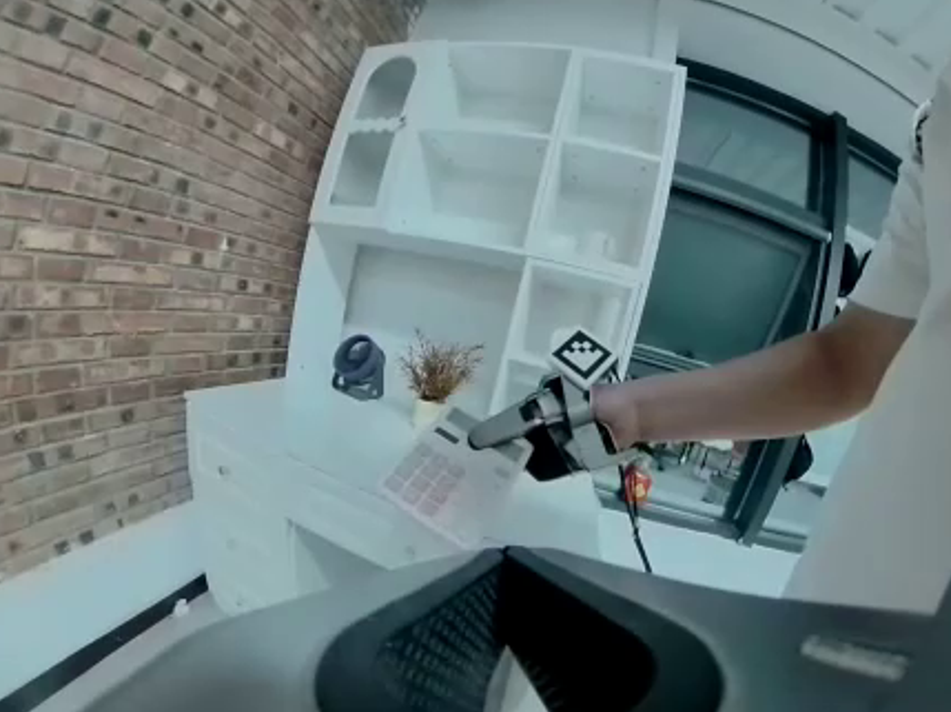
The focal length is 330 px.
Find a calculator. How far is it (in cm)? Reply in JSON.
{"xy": [446, 484], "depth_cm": 35.5}
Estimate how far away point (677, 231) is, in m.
1.328
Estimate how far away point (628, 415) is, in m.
0.359
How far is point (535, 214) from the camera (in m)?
0.797
